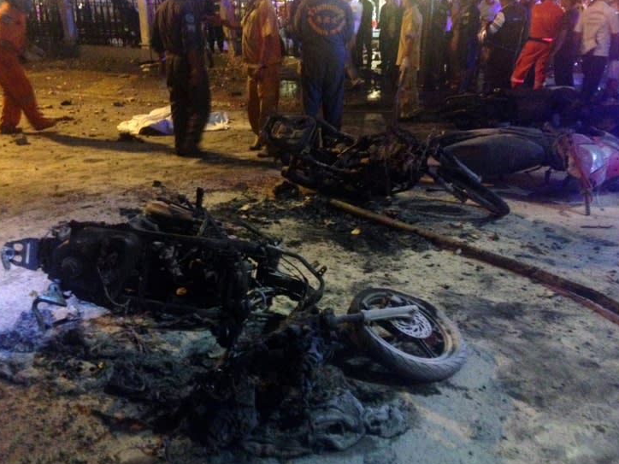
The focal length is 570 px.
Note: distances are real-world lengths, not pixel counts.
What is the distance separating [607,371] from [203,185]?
15.7 feet

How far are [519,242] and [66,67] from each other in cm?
1581

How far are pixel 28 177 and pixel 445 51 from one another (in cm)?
1054

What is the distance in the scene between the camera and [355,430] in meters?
2.83

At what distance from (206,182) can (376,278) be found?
3096 millimetres

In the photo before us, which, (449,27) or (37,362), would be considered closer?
(37,362)

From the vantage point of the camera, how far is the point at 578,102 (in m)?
9.29

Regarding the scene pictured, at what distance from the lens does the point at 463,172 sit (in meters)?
6.07

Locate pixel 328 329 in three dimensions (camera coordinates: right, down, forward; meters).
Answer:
(0.10, 0.52, 3.09)

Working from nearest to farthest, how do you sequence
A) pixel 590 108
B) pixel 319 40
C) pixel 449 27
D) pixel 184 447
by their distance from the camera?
pixel 184 447, pixel 319 40, pixel 590 108, pixel 449 27

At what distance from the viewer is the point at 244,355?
2.84 metres

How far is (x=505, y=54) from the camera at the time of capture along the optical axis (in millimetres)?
11042

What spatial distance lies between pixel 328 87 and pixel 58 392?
5880 mm

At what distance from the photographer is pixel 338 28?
305 inches

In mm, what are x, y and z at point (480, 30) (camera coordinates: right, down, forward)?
(3743, -4405, 12458)

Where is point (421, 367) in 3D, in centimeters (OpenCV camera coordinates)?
(63, 76, 322)

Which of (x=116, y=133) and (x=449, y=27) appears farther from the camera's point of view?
(x=449, y=27)

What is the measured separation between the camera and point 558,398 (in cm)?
322

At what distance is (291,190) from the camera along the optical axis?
6.56 meters

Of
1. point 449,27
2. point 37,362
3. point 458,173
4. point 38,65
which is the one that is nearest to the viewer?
point 37,362

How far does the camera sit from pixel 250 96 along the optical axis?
844 centimetres

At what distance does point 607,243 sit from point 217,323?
4100mm
